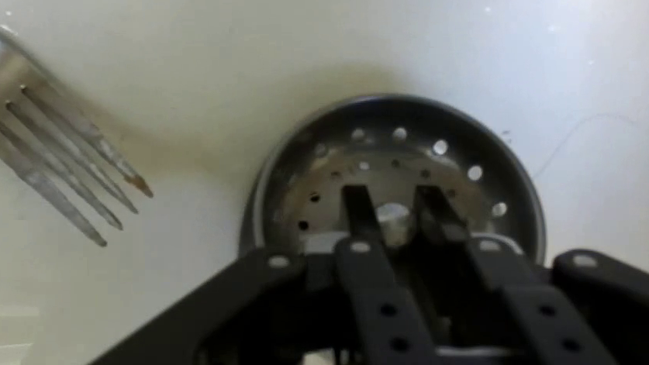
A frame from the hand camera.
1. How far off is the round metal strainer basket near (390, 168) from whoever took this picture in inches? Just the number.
7.4
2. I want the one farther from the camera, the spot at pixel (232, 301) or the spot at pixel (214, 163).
spot at pixel (214, 163)
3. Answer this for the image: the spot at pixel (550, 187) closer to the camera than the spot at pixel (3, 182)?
no
